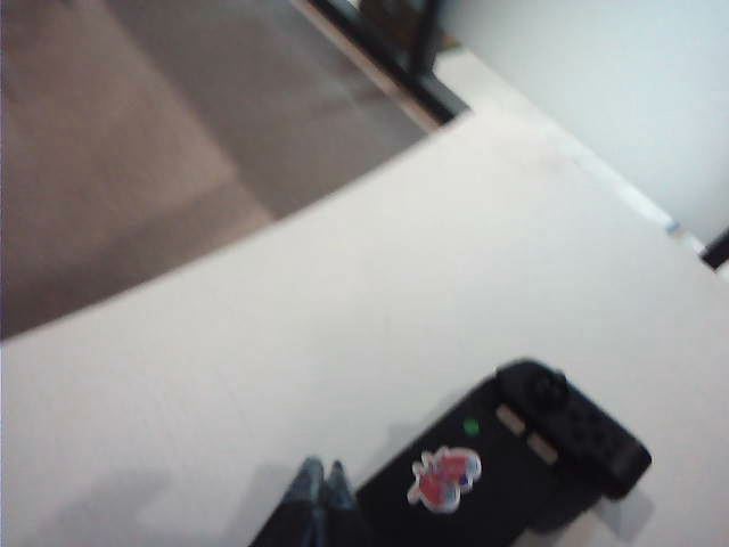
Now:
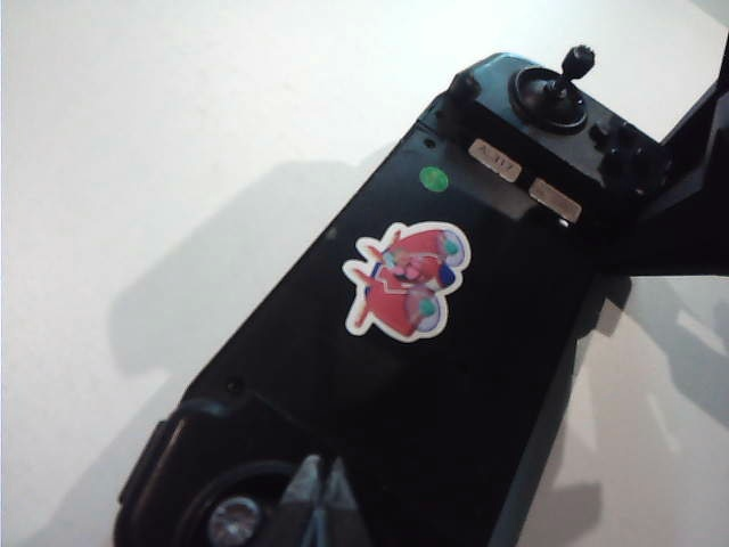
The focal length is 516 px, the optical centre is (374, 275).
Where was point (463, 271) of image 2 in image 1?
[473, 479]
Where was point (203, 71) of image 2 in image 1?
[378, 342]
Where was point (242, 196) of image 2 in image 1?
[381, 412]
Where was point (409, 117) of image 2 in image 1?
[480, 378]
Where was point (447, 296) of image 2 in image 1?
[461, 492]
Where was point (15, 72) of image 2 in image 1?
[300, 338]
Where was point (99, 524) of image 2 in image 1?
out of view
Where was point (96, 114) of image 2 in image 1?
[328, 362]
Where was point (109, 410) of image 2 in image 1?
hidden
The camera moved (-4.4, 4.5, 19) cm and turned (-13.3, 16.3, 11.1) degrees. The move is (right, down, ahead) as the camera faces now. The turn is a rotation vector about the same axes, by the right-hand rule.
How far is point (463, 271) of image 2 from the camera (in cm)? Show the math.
In image 1: (473, 479)
Lens distortion: small
With the camera's turn undone = (473, 479) rotated by (13.3, -16.3, -11.1) degrees = (347, 340)
Shift in x = 347 − 463 = -116 px
Pixels from centre = 347 − 374 = -27 px
Depth = (focal length × move right − pixels from centre × move ahead) ÷ shift = (516 × (-4.4) − (-27) × 19) ÷ (-116) = (-2270.4 − (-513)) ÷ (-116) = -1757.4 ÷ (-116) = 15.2 cm
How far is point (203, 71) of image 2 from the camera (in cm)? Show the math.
In image 1: (378, 342)
Lens distortion: small
With the camera's turn undone = (378, 342) rotated by (13.3, -16.3, -11.1) degrees = (230, 234)
Shift in y = 234 − 71 = 163 px
Pixels from centre = 234 − 275 = -41 px
Depth = (focal length × move down − pixels from centre × move ahead) ÷ shift = (516 × 4.5 − (-41) × 19) ÷ 163 = (2322 − (-779)) ÷ 163 = 3101 ÷ 163 = 19.0 cm
